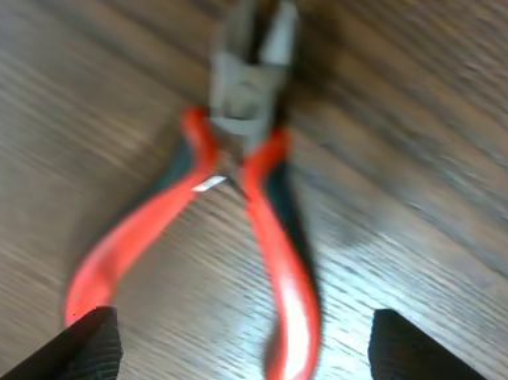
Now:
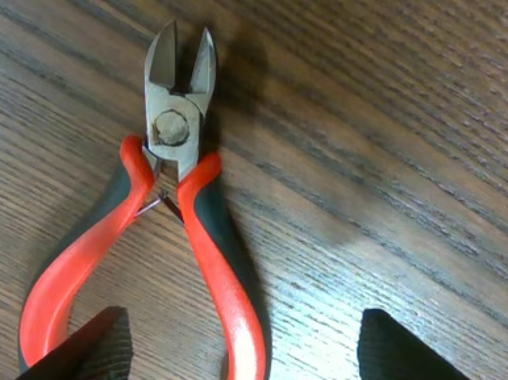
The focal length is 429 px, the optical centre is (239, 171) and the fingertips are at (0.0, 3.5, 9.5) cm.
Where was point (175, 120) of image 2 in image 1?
[246, 92]
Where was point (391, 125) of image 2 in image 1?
[466, 107]
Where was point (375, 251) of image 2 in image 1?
[436, 238]
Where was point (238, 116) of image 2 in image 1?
[307, 92]
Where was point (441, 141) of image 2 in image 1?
out of view
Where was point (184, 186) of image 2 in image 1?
[251, 163]
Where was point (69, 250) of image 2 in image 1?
[121, 226]
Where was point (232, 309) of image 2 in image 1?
[288, 294]
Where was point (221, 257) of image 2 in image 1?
[283, 239]
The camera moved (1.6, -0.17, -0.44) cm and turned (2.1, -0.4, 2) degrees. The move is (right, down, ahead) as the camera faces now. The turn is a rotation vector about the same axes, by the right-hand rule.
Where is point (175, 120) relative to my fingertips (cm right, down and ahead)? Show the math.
Match in image 1: (246, 92)
Lens distortion: small
Corrected for the turn = (246, 92) rotated by (-2.1, 0.4, -2) degrees = (246, 108)
Shift in x = 246 - 175 = 71 px
Pixels from centre = 246 - 239 = 7 px
Depth = (focal length * move right - pixels from centre * move ahead) / shift = (429 * 1.6 - 7 * (-0.44)) / 71 = (686.4 - (-3.08)) / 71 = 689.48 / 71 = 9.7 cm
Right of the camera = (x - centre x) * depth / focal length = (175 - 239) * 9.7 / 429 = -1.4 cm
Down from the camera = (y - centre y) * depth / focal length = (120 - 171) * 9.7 / 429 = -1.2 cm
From the fingertips = (right, down, depth) - fingertips = (-1.4, -1.2, 9.7) - (0.0, 3.5, 9.5) = (-1.4, -4.7, 0.2) cm
If I closed now, would that point be between the fingertips? no
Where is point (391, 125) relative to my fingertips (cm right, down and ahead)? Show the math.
Match in image 1: (466, 107)
Lens distortion: small
Corrected for the turn = (466, 107) rotated by (-2.1, 0.4, -2) degrees = (467, 115)
Shift in x = 467 - 391 = 76 px
Pixels from centre = 467 - 239 = 228 px
Depth = (focal length * move right - pixels from centre * move ahead) / shift = (429 * 1.6 - 228 * (-0.44)) / 76 = (686.4 - (-100.32)) / 76 = 786.72 / 76 = 10.4 cm
Right of the camera = (x - centre x) * depth / focal length = (391 - 239) * 10.4 / 429 = 3.7 cm
Down from the camera = (y - centre y) * depth / focal length = (125 - 171) * 10.4 / 429 = -1.1 cm
From the fingertips = (right, down, depth) - fingertips = (3.7, -1.1, 10.4) - (0.0, 3.5, 9.5) = (3.7, -4.6, 0.9) cm
If I closed now, would that point be between the fingertips? no
